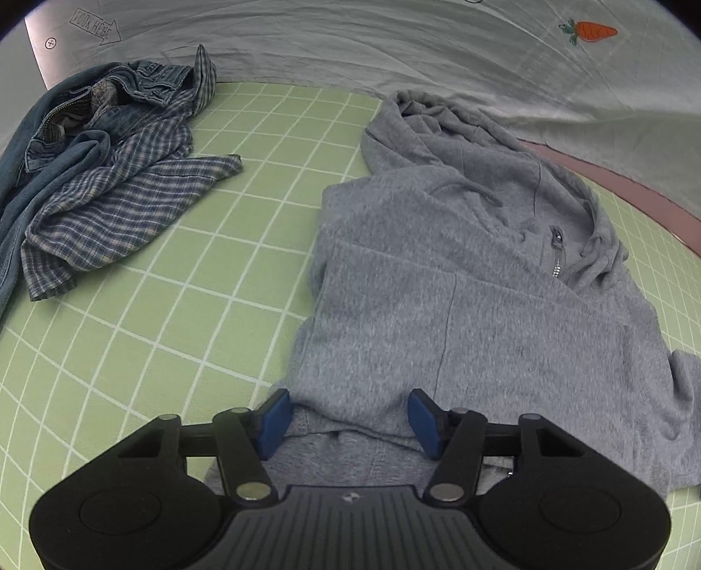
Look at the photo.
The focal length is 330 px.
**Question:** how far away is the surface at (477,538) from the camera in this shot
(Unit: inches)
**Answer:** 1.8 inches

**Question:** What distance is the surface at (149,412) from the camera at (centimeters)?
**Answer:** 16.7 centimeters

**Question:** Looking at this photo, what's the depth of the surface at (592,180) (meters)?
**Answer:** 0.326 meters

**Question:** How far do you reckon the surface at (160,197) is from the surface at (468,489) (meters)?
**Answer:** 0.281 meters

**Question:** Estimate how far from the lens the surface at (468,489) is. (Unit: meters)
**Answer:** 0.061 meters

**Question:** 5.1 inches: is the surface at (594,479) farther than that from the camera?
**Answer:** No

